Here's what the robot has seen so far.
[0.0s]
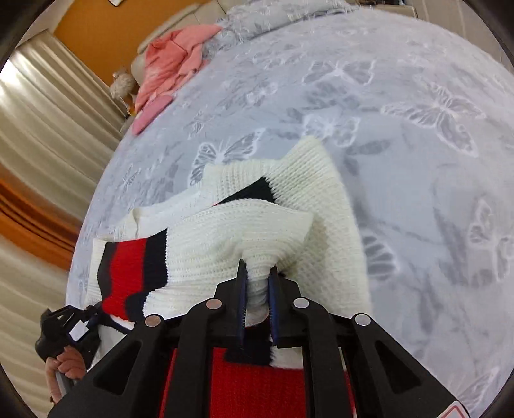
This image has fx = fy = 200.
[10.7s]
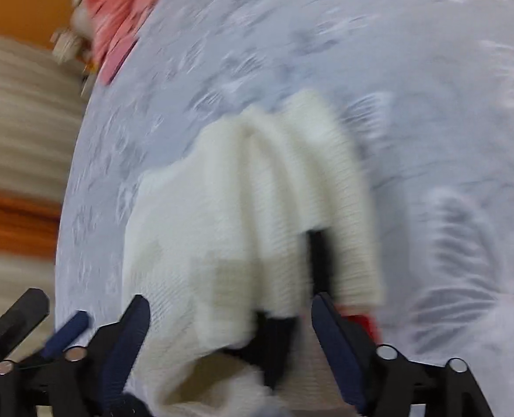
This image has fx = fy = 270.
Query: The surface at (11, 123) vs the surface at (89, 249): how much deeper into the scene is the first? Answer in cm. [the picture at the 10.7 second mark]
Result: 71.3
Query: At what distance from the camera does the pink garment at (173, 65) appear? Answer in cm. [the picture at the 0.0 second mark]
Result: 81.6
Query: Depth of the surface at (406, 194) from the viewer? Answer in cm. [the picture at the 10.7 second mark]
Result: 16.6
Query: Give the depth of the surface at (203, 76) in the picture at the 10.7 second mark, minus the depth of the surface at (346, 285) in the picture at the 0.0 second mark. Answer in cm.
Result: 28.2
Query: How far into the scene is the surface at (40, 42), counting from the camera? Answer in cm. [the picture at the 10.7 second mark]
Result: 147.9
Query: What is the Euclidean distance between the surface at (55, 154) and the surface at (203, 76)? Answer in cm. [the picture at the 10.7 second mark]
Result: 172.8
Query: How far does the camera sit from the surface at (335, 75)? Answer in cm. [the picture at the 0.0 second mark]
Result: 25.5
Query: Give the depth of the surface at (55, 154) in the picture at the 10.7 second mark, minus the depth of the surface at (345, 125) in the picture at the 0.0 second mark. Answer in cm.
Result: 129.6
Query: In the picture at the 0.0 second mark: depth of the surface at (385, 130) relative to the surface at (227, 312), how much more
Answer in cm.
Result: 9.3
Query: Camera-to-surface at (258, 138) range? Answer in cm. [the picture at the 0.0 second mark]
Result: 25.4
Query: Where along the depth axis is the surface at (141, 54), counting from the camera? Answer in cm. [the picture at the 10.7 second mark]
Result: 72.0
